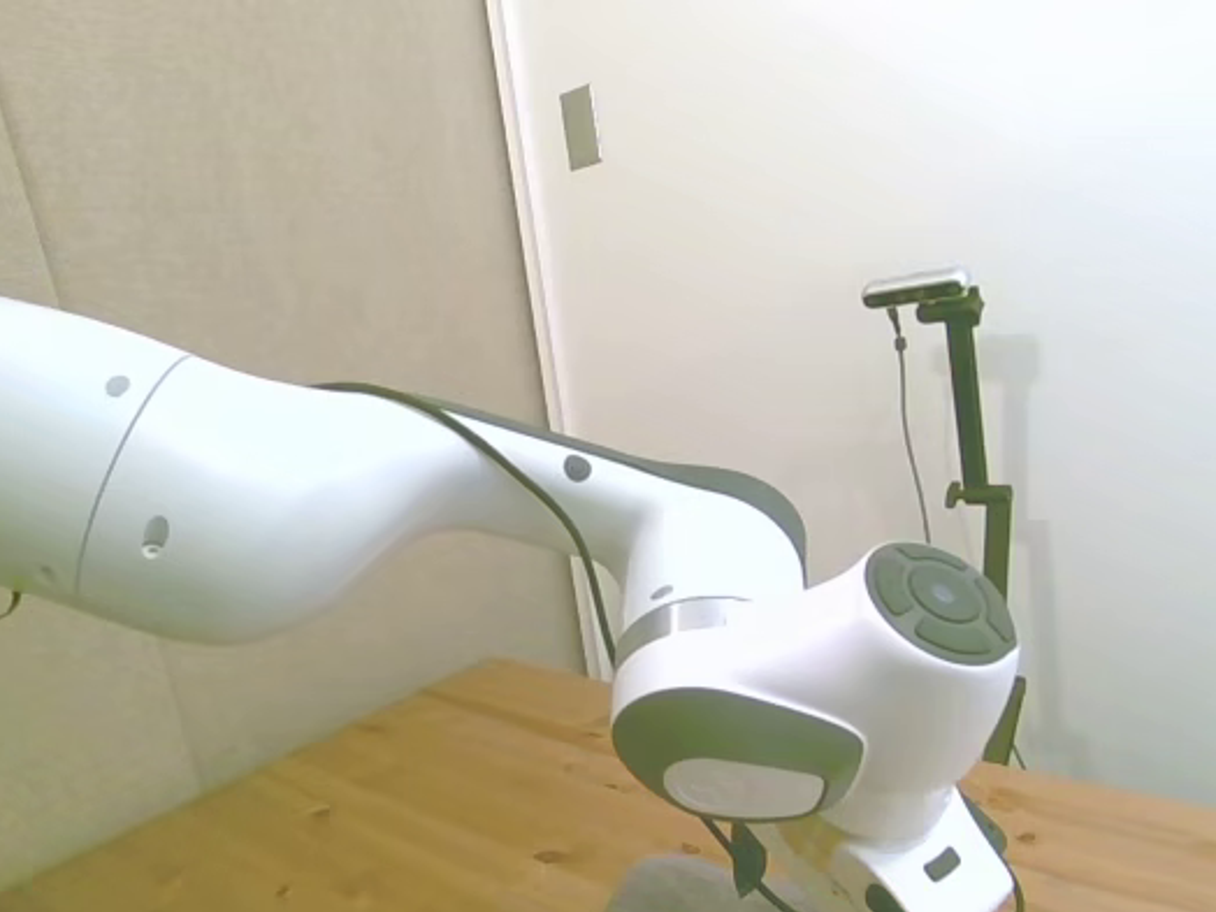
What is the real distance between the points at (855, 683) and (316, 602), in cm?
21.9
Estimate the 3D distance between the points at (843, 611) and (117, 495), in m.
0.27
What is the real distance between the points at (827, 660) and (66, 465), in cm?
29.1
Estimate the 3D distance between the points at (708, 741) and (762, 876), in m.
0.30
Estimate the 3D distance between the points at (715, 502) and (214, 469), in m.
0.23
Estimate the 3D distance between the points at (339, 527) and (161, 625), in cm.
7.2
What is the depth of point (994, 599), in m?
0.38
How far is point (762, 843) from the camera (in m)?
0.59
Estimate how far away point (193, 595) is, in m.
0.32
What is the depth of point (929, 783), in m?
0.41
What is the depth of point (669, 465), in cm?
47.6
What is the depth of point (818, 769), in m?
0.38
